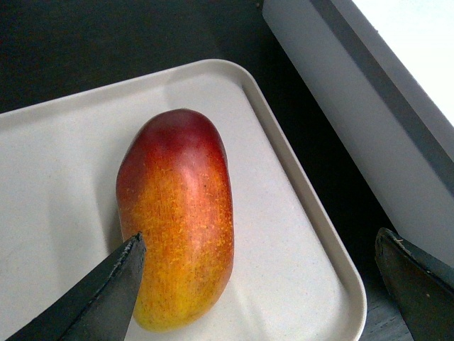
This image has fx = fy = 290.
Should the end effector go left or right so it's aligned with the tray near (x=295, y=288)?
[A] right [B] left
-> A
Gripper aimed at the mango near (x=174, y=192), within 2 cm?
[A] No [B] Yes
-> A
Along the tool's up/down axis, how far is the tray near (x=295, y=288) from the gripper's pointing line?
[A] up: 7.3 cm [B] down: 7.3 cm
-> B
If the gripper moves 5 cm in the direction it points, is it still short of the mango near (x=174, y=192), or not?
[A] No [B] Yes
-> A
